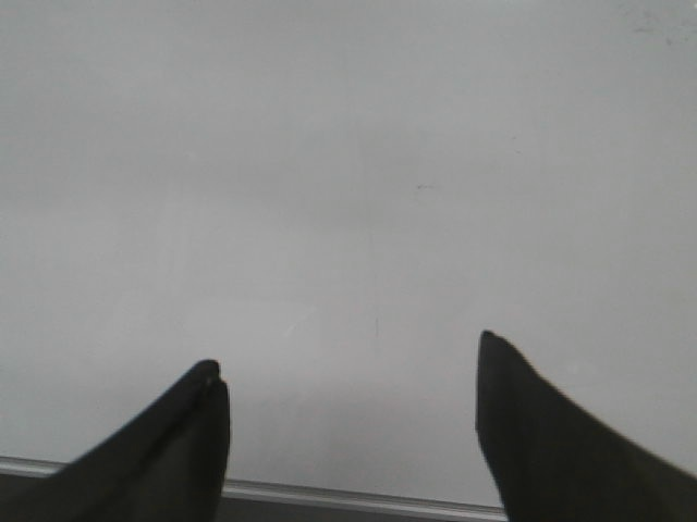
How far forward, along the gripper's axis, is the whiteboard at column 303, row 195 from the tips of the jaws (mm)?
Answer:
196 millimeters
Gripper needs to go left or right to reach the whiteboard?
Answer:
left
